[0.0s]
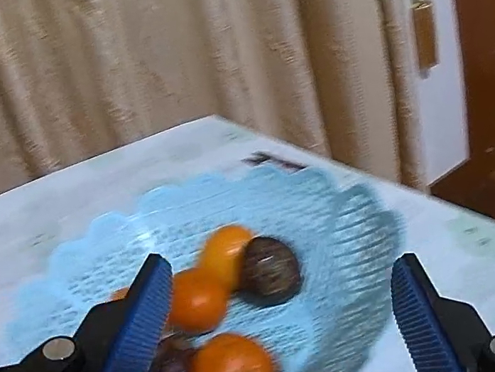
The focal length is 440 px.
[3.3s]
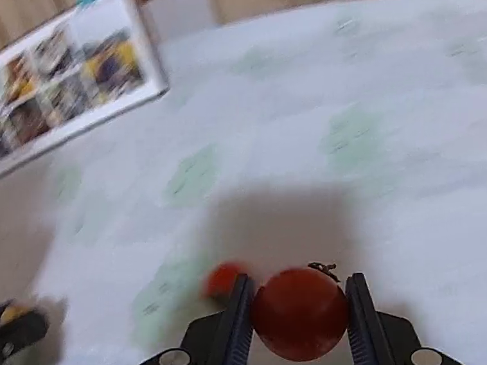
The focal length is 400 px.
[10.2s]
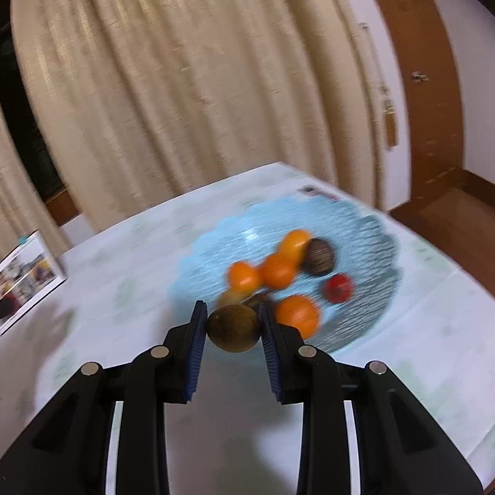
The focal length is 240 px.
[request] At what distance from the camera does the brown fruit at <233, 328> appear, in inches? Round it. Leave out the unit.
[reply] 4
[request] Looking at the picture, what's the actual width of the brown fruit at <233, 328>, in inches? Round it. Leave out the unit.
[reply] 1
